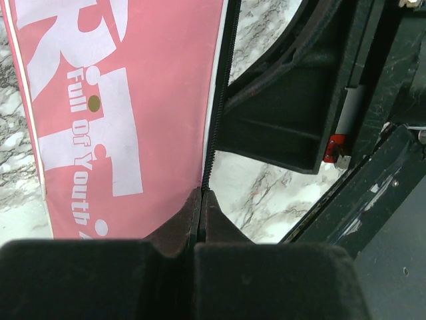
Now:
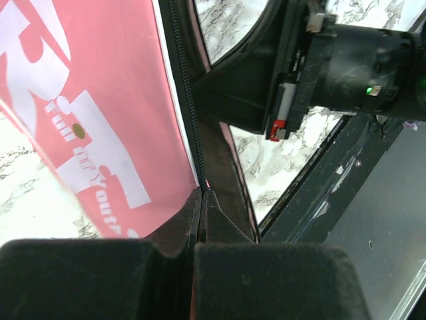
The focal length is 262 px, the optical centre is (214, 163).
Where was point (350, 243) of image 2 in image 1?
[382, 266]
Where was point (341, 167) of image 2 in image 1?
[376, 185]
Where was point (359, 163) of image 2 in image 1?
[396, 183]
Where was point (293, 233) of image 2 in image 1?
hidden
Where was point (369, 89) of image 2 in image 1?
hidden
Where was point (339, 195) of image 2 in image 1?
[373, 215]
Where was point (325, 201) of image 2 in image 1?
[357, 219]
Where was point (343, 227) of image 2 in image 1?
[375, 248]
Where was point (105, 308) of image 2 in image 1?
on the gripper
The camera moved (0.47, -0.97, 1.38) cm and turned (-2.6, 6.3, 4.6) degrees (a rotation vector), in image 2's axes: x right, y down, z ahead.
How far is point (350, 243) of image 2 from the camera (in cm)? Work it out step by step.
In image 1: (382, 266)
Lens distortion: small
Corrected for the turn = (382, 266) rotated by (2.6, -6.3, -4.6) degrees = (348, 235)
Shift in y = 235 - 243 = -8 px, too small to triangulate
Estimated depth ~ 50.8 cm
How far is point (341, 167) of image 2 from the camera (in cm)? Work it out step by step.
In image 1: (376, 185)
Lens distortion: small
Corrected for the turn = (376, 185) rotated by (2.6, -6.3, -4.6) degrees = (339, 161)
Shift in y = 161 - 167 = -6 px, too small to triangulate
Estimated depth ~ 45.8 cm
